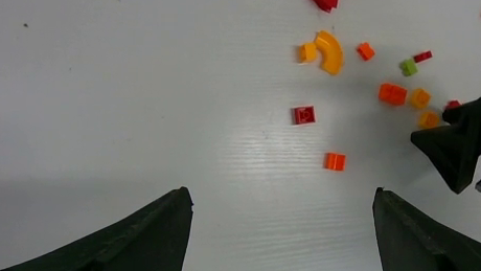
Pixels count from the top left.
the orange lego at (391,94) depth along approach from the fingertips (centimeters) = 22
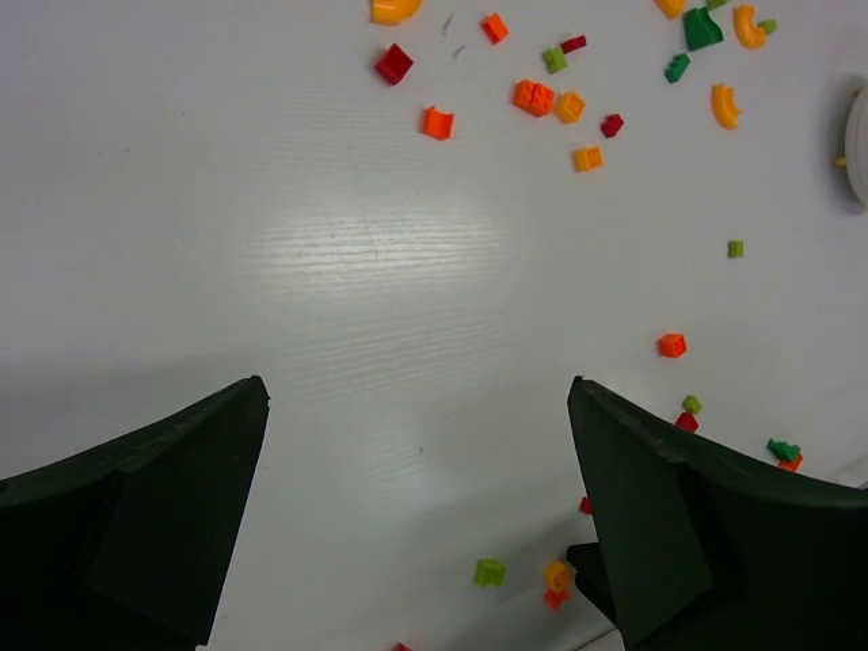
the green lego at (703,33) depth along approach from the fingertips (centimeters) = 38
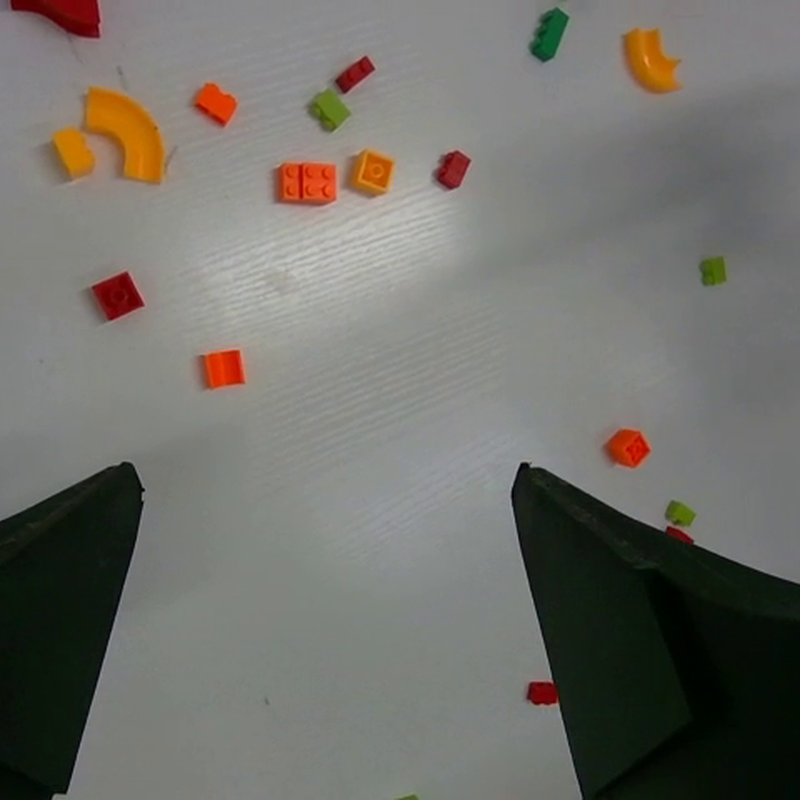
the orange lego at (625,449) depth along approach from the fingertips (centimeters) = 14
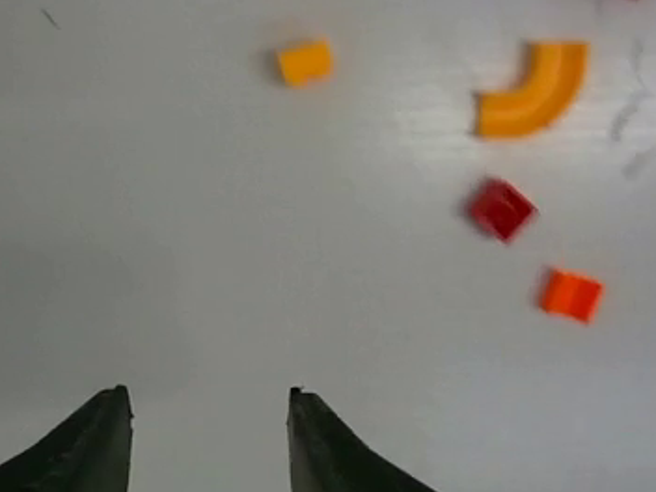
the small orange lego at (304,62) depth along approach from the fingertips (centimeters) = 13
